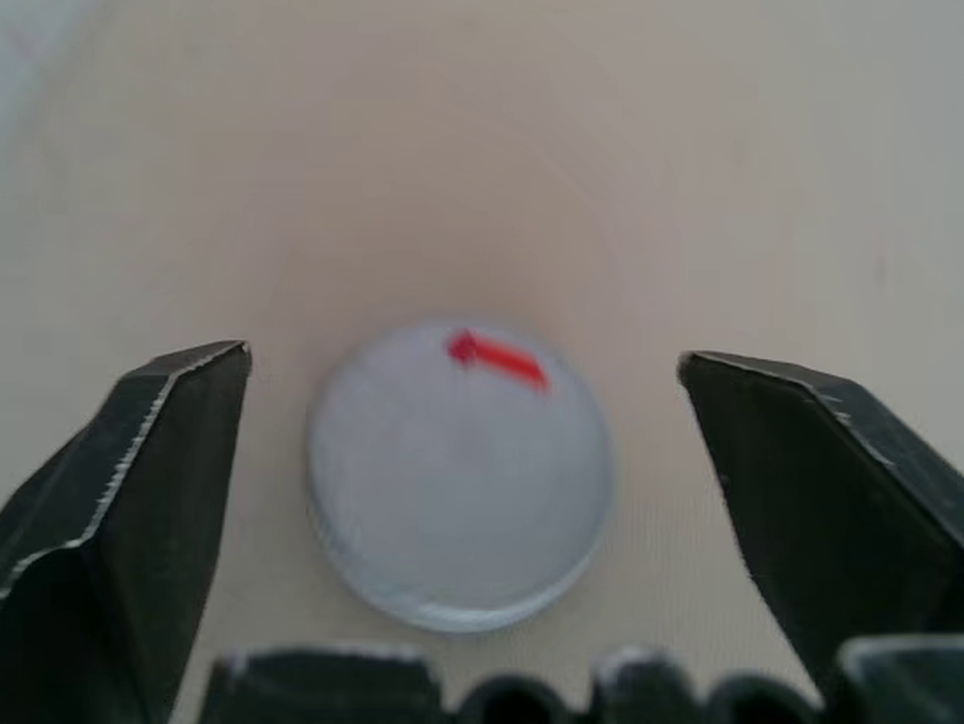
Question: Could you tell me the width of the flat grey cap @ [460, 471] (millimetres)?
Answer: 50 millimetres.

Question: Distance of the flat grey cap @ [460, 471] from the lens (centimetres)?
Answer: 11.5 centimetres.

